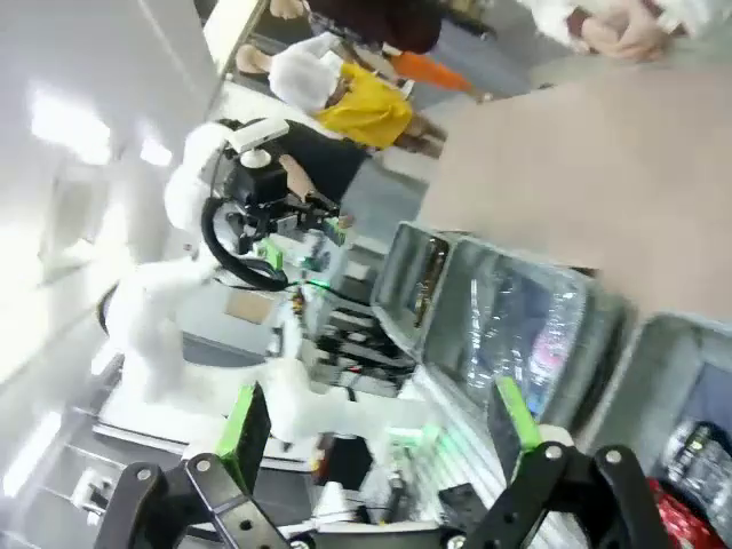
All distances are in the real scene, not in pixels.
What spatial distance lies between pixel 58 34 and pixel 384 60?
197.3 centimetres

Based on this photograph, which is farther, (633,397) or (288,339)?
(288,339)

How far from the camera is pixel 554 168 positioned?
611 mm

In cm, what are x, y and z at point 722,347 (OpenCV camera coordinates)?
(31.8, 5.7, 27.2)

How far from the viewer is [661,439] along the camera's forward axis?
310 mm

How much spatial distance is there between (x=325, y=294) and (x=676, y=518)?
2.127 meters

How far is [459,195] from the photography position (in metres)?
0.911

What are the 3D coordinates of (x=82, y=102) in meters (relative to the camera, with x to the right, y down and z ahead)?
(-1.837, -1.173, 2.063)

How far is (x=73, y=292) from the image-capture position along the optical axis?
8.819 ft

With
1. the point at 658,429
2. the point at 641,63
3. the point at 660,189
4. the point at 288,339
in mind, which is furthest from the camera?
the point at 288,339

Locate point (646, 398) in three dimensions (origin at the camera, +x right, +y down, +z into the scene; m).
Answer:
(0.268, 0.110, 0.324)

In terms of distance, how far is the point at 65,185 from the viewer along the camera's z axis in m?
2.203

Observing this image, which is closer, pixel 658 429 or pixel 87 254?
pixel 658 429

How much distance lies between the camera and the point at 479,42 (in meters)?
1.750

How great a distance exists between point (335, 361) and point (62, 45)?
100.34 inches

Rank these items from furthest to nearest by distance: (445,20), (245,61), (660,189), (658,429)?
(245,61) > (445,20) > (660,189) > (658,429)

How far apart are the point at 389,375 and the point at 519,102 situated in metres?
2.110

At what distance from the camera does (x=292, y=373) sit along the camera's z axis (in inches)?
36.89

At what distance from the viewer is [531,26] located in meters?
2.411

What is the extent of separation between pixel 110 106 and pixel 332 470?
9.498 ft

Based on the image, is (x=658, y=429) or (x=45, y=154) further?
(x=45, y=154)

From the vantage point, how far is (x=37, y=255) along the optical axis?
2067 mm

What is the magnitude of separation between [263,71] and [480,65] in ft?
4.088
